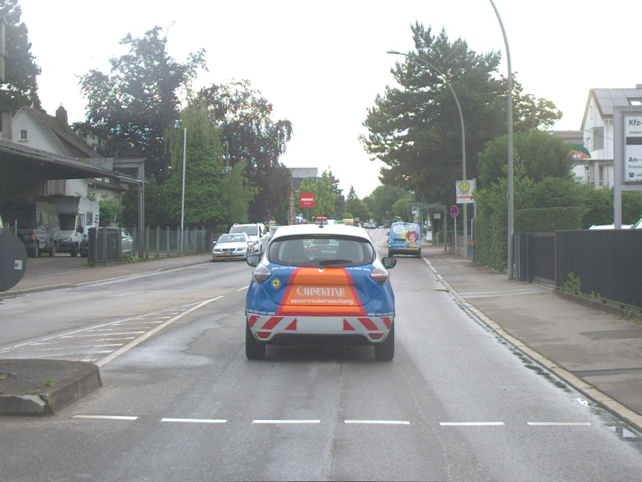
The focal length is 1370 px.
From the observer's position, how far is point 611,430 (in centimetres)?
1084

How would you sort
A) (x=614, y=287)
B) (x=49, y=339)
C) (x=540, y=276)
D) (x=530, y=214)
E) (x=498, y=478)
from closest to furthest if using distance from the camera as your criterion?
1. (x=498, y=478)
2. (x=49, y=339)
3. (x=614, y=287)
4. (x=540, y=276)
5. (x=530, y=214)

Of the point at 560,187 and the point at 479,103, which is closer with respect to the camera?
the point at 560,187

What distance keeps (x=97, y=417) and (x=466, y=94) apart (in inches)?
2465

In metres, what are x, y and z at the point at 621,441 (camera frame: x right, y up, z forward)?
(2.25, -1.49, 10.29)

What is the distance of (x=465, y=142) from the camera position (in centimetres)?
7793

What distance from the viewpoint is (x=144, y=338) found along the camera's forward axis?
62.6 feet

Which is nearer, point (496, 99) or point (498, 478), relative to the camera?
point (498, 478)

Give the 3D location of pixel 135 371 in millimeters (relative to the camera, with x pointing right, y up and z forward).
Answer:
(-1977, -1383, 14684)

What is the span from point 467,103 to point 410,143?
607 centimetres

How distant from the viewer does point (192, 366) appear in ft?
50.4

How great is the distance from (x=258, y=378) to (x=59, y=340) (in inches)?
214

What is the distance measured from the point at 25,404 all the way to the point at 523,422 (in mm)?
3971

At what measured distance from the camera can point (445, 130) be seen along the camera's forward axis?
2991 inches

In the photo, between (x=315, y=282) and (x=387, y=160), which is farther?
(x=387, y=160)

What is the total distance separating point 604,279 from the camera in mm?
25187

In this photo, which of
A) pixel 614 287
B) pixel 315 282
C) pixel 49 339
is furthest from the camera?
pixel 614 287

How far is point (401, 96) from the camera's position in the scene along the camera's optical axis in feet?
247

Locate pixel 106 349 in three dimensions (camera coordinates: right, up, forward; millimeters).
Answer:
(-2717, -1362, 17450)

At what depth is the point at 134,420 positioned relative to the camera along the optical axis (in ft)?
36.1

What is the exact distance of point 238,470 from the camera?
8743mm

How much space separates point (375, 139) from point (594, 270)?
5254 centimetres

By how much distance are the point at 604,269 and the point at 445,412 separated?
1422 cm
